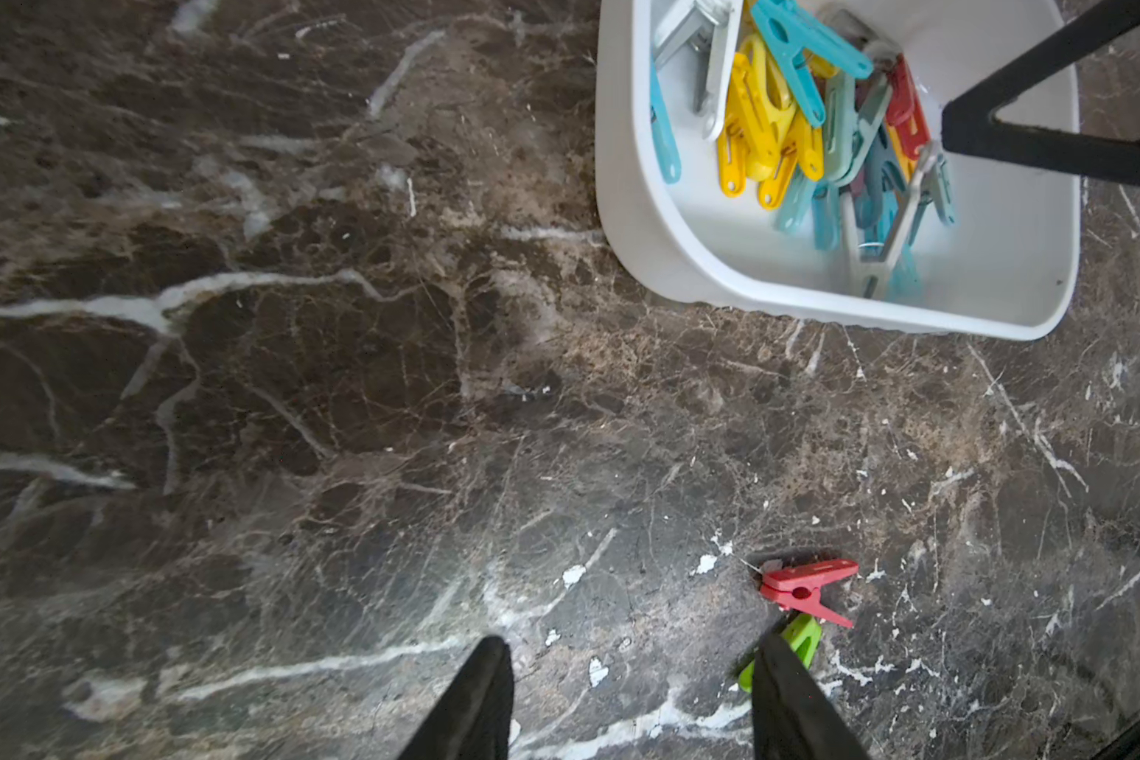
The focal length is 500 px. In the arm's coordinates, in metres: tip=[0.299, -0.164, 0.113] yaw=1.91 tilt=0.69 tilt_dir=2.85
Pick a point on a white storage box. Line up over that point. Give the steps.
White storage box: at (958, 0)
Where the gripper would land: (512, 546)
Gap right in the picture ≈ 0.200 m
Gap up in the picture ≈ 0.234 m
Picture right, in the arm's axes = (cos(yaw), sin(yaw)) = (cos(1.91), sin(1.91)) = (-0.333, 0.943)
Picture up, in the arm's axes = (-sin(yaw), cos(yaw)) = (-0.943, -0.333)
Move = gap right · picture right + gap up · picture up = 0.200 · (-0.333, 0.943) + 0.234 · (-0.943, -0.333) = (-0.287, 0.111) m
Goal = tip + move = (0.299, -0.164) + (-0.287, 0.111) = (0.012, -0.053) m
Length of the move = √((-0.287)² + 0.111²) = 0.308 m
Lined up to begin with (within 0.02 m)? 0.308 ≥ 0.02, so no
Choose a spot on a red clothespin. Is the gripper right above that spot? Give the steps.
Red clothespin: at (791, 586)
Where the gripper would land: (512, 546)
Gap right in the picture ≈ 0.126 m
Gap up in the picture ≈ -0.028 m
Picture right, in the arm's axes = (cos(yaw), sin(yaw)) = (cos(1.91), sin(1.91)) = (-0.333, 0.943)
Picture up, in the arm's axes = (-sin(yaw), cos(yaw)) = (-0.943, -0.333)
Move = gap right · picture right + gap up · picture up = 0.126 · (-0.333, 0.943) + (-0.028) · (-0.943, -0.333) = (-0.016, 0.128) m
Goal = tip + move = (0.299, -0.164) + (-0.016, 0.128) = (0.283, -0.036) m
Length of the move = √((-0.016)² + 0.128²) = 0.129 m
Lined up (within 0.02 m)? 0.129 ≥ 0.02, so no
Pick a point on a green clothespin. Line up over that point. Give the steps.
Green clothespin: at (806, 632)
Where the gripper would land: (512, 546)
Gap right in the picture ≈ 0.138 m
Gap up in the picture ≈ -0.051 m
Picture right, in the arm's axes = (cos(yaw), sin(yaw)) = (cos(1.91), sin(1.91)) = (-0.333, 0.943)
Picture up, in the arm's axes = (-sin(yaw), cos(yaw)) = (-0.943, -0.333)
Move = gap right · picture right + gap up · picture up = 0.138 · (-0.333, 0.943) + (-0.051) · (-0.943, -0.333) = (0.002, 0.147) m
Goal = tip + move = (0.299, -0.164) + (0.002, 0.147) = (0.301, -0.017) m
Length of the move = √(0.002² + 0.147²) = 0.147 m
Lined up to begin with (within 0.02 m)? 0.147 ≥ 0.02, so no
